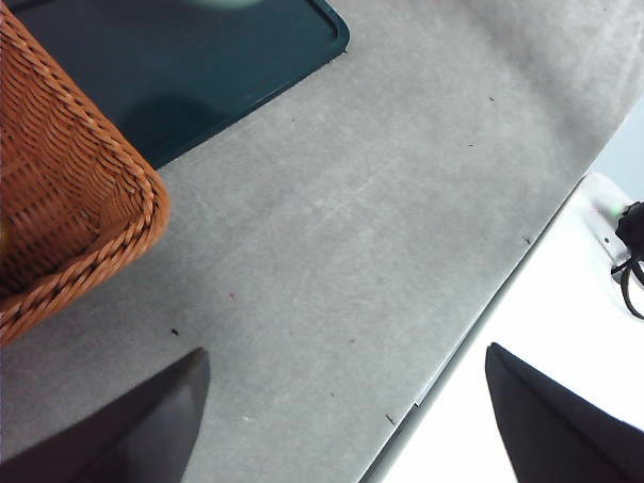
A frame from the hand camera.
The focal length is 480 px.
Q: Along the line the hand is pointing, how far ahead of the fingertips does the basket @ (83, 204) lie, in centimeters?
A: 18.8 centimeters
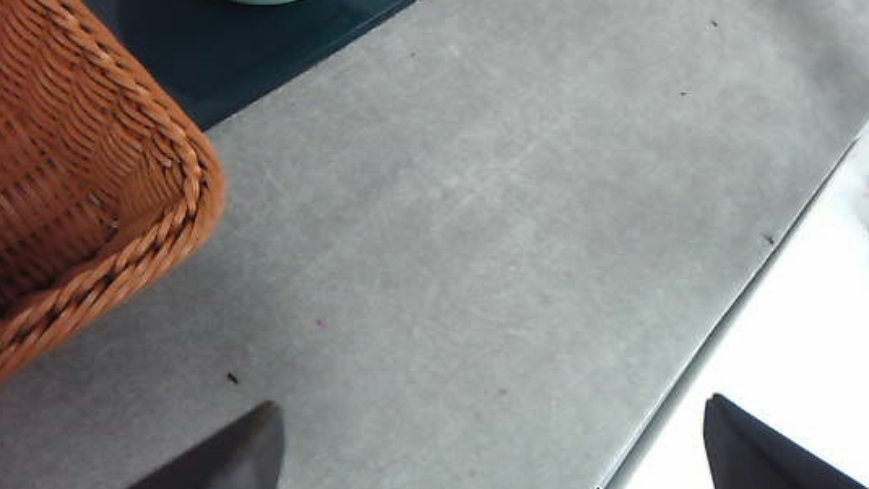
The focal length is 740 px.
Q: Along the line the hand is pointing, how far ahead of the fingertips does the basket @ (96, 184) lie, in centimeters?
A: 18.8 centimeters
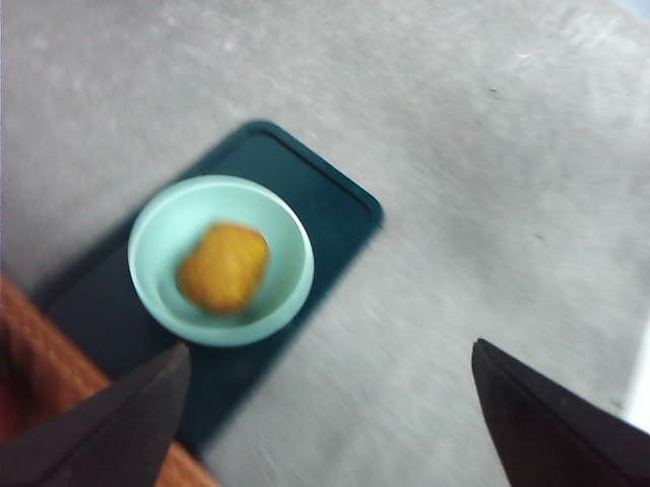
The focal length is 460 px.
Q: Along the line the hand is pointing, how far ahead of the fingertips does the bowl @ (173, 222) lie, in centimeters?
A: 22.8 centimeters
